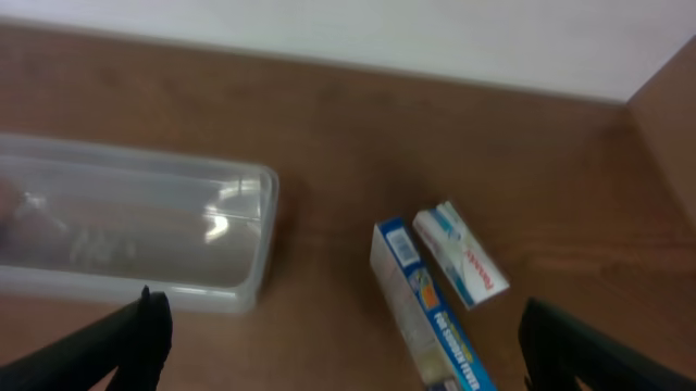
Query: Relative to my fingertips, how far to the side is the container at 126,218? Tell me briefly.
Result: About 25.4 cm left.
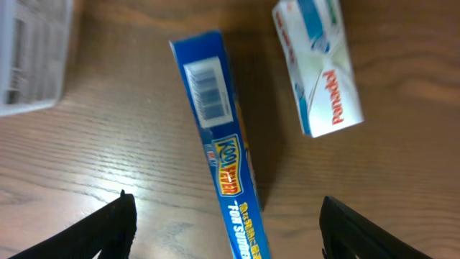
Query: Relative to my fingertips, how far to the side is the blue box at 198,51? Tell me briefly.
Result: About 1.5 cm left.
